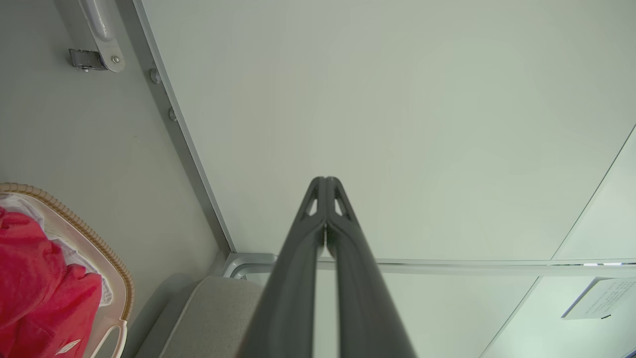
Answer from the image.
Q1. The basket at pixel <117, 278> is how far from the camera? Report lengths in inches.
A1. 15.0 in from the camera.

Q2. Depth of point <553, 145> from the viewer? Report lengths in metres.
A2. About 0.555 m.

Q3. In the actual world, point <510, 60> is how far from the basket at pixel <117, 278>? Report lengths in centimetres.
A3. approx 82.3 cm

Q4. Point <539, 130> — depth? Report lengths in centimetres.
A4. Its depth is about 53.9 cm.

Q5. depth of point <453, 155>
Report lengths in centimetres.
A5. 60.5 cm, roughly.

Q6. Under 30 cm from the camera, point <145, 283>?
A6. No

